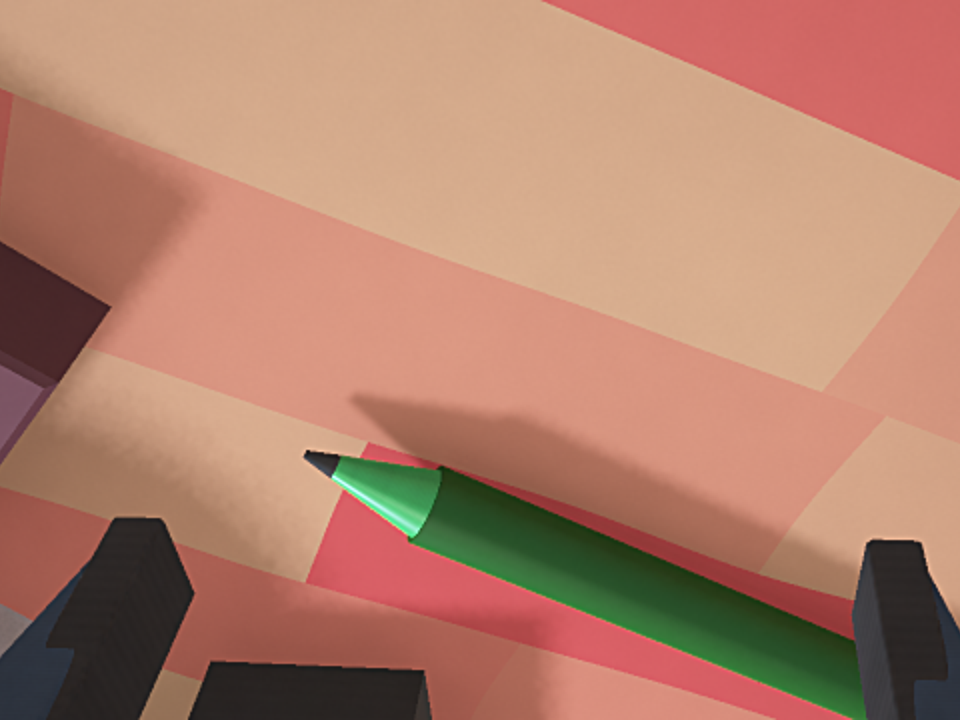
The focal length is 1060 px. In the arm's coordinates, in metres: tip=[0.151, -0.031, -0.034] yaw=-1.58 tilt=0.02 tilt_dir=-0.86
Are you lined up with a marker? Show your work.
Marker: pixel (607, 579)
Where the gripper would land: (554, 278)
Offset right in the image ≈ 0.007 m
Offset up in the image ≈ -0.052 m
Image right, in the arm's axes = (cos(yaw), sin(yaw)) = (cos(-1.58), sin(-1.58)) = (-0.009, -1.000)
Image up, in the arm's axes = (-sin(yaw), cos(yaw)) = (1.000, -0.009)
Move = offset right · image right + offset up · image up = 0.007 · (-0.009, -1.000) + (-0.052) · (1.000, -0.009) = (-0.052, -0.007) m
New position = tip + move = (0.151, -0.031) + (-0.052, -0.007) = (0.099, -0.038) m
Length of the move = √((-0.052)² + (-0.007)²) = 0.052 m
Lined up (within 0.02 m)? 0.052 ≥ 0.02, so no
